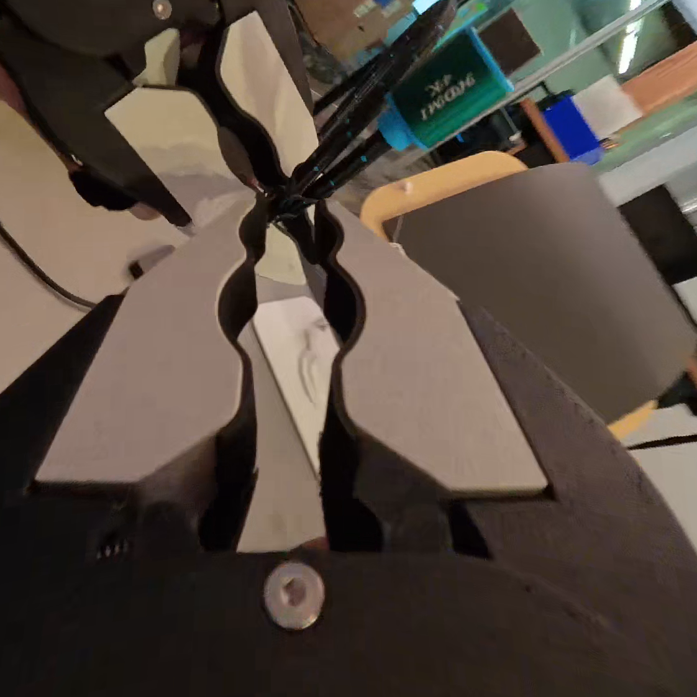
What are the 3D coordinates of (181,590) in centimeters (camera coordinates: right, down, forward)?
(-1.7, 2.3, 5.4)

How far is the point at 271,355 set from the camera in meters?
0.57

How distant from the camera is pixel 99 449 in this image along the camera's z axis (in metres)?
0.07

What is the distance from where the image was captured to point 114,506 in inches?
2.49

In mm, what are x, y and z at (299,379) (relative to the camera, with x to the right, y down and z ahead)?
(-63, 28, 597)

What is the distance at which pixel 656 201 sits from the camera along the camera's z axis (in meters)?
1.73

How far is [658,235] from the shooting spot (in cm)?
175.6

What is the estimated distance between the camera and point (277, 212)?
16.3 cm

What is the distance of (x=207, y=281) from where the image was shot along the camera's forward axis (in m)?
0.10

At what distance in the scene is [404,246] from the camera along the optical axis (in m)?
0.53

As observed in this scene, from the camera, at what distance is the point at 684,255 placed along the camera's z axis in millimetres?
1737

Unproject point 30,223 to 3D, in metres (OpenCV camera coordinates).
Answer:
(-0.253, -0.099, 0.356)
